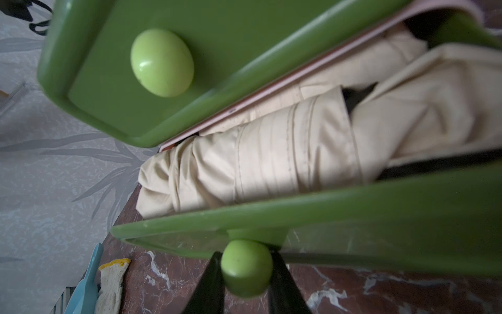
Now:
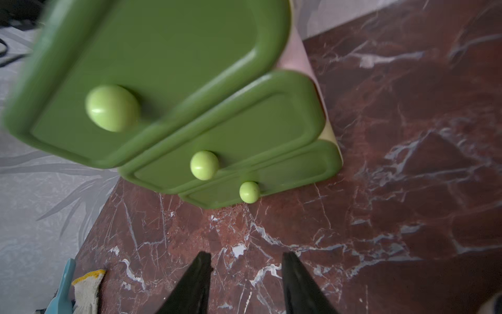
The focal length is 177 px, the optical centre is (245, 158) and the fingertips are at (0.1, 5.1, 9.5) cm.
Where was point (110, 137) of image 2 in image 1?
[151, 109]
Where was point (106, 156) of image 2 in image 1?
[144, 133]
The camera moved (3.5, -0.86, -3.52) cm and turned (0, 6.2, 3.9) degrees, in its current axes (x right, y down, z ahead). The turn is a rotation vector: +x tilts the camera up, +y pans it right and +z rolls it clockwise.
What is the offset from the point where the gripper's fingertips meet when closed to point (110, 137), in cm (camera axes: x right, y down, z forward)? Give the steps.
Same point in image 1: (151, 109)
Lens distortion: small
Corrected for the turn = (151, 109) rotated by (0, -6.2, -3.9) degrees = (121, 113)
Parallax in y = 113 - 137 = -24 px
Pixels from centre = 113 - 158 = -45 px
Depth = (focal length * move down - pixels from centre * move ahead) / parallax = (177 * (-0.86) - (-45) * (-3.52)) / (-24) = (-152.22 - 158.4) / (-24) = -310.62 / (-24) = 12.9 cm
Right of the camera = (x - centre x) * depth / focal length = (110 - 245) * 12.9 / 177 = -9.8 cm
Down from the camera = (y - centre y) * depth / focal length = (137 - 158) * 12.9 / 177 = -1.5 cm
Offset = (right, down, depth) - fingertips = (-9.8, -1.5, 12.9) - (0.1, 5.1, 9.5) = (-9.9, -6.6, 3.4) cm
Would closing now pinch that exact spot? no
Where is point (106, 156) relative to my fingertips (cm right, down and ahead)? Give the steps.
Same point in image 1: (144, 133)
Lens distortion: small, but non-square pixels can throw off triangulation
Depth by eye ≈ 15.8 cm
Right of the camera = (x - centre x) * depth / focal length = (106 - 245) * 15.8 / 177 = -12.4 cm
Down from the camera = (y - centre y) * depth / focal length = (156 - 158) * 15.8 / 177 = -0.2 cm
Offset = (right, down, depth) - fingertips = (-12.4, -0.2, 15.8) - (0.1, 5.1, 9.5) = (-12.5, -5.3, 6.3) cm
Would closing now pinch that exact spot? no
